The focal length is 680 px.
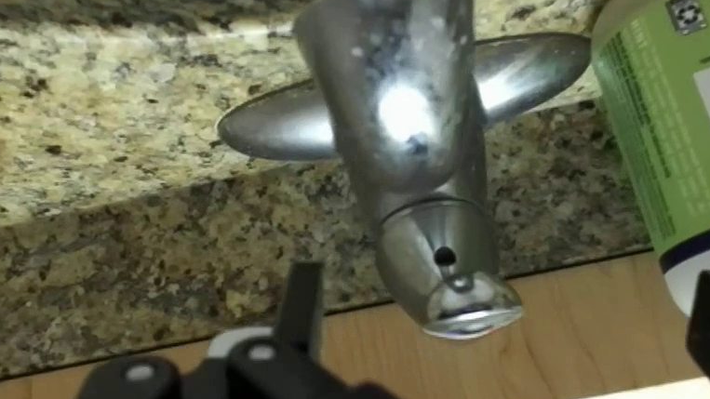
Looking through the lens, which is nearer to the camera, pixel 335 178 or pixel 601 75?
pixel 601 75

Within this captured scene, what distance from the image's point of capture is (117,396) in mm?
101

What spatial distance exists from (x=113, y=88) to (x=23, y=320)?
14.4cm

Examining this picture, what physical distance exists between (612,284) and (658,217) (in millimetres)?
78

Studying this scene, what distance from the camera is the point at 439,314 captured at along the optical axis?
18.5cm

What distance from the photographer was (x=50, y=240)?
355 mm

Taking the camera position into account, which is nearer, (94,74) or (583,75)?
(94,74)

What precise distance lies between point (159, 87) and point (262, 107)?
41mm

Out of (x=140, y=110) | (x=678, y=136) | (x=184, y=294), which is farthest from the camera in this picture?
(x=184, y=294)

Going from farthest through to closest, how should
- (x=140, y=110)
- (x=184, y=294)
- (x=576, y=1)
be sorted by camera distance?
(x=184, y=294), (x=140, y=110), (x=576, y=1)

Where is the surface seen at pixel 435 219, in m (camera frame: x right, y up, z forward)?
(0.029, -0.007, 0.245)

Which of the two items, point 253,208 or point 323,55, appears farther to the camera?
point 253,208

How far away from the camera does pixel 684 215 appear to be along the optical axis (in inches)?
8.33

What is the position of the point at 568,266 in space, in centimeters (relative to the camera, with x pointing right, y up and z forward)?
(9.6, -3.0, 30.2)

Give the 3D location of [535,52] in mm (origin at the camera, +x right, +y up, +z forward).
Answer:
(72, 59, 271)

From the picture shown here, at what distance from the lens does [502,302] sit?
0.599ft

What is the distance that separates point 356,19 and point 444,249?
11.4 cm

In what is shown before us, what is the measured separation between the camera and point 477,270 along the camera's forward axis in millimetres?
241

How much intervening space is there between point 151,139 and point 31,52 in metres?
0.072

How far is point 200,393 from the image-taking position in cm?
11.2

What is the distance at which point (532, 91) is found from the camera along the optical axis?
28.4 centimetres

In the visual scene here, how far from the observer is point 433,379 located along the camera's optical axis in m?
0.293

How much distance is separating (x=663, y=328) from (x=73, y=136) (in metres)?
0.261
